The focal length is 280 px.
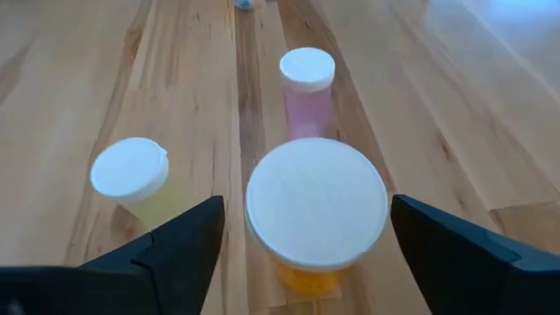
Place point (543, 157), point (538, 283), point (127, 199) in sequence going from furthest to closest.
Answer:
point (543, 157) > point (127, 199) > point (538, 283)

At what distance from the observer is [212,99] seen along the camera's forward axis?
21.0 centimetres

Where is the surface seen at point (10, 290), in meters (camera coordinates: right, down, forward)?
(-0.034, 0.017, 0.035)

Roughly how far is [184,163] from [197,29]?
15.5 centimetres

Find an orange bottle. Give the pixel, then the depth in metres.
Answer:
[315,210], 0.085 metres

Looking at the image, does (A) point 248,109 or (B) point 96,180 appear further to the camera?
(A) point 248,109

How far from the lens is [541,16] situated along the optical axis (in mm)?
256

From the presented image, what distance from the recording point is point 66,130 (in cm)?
19.8

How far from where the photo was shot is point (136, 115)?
20.4 cm

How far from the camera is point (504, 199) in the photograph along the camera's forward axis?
156 mm

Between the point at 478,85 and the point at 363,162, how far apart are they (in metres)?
0.173

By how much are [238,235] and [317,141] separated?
0.077 m

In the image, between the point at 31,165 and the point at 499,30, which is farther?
the point at 499,30

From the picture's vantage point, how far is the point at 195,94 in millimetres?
215

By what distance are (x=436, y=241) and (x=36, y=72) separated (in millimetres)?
314

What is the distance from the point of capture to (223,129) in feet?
0.633

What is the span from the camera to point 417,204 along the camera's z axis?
0.310 ft

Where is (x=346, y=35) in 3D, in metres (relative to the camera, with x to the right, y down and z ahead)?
(0.056, -0.109, 0.251)
